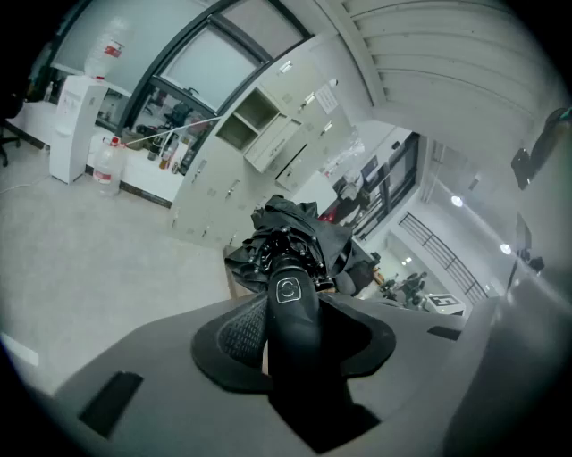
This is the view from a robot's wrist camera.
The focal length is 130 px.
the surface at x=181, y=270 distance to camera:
94cm
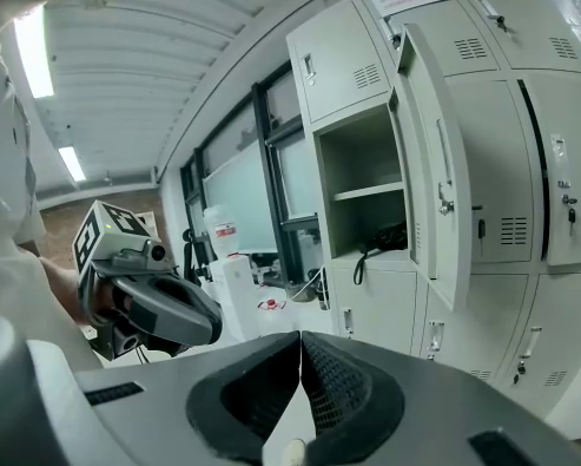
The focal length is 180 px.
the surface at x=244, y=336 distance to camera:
150cm
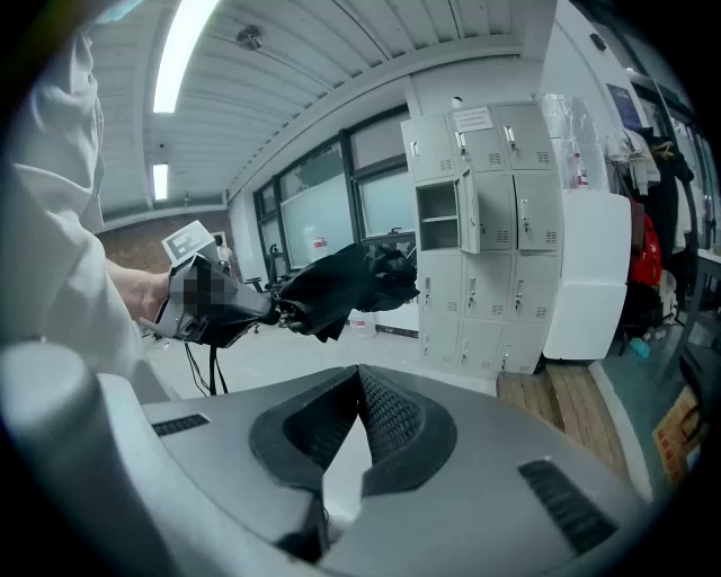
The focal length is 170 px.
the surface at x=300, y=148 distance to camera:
206cm
